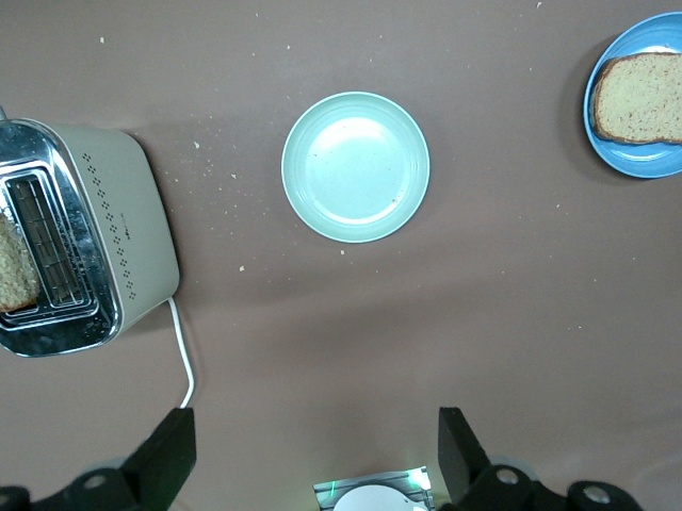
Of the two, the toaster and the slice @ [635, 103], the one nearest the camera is the toaster.
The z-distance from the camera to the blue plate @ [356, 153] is 56.6 cm.
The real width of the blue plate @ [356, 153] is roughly 19.8 cm.
